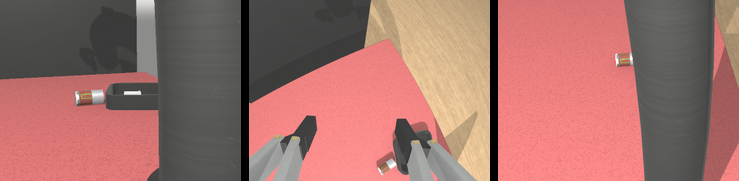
| closest between the spot at 442,35 and the battery at 387,166 | the battery at 387,166 |
| the spot at 317,22 depth | 0.48 meters |
| closest between the spot at 261,97 and the spot at 259,0 | the spot at 259,0 |
| camera depth of the spot at 468,147 | 1.30 meters |
| the spot at 256,66 depth value | 0.49 meters |
| the spot at 372,52 distance to camera | 0.49 meters |
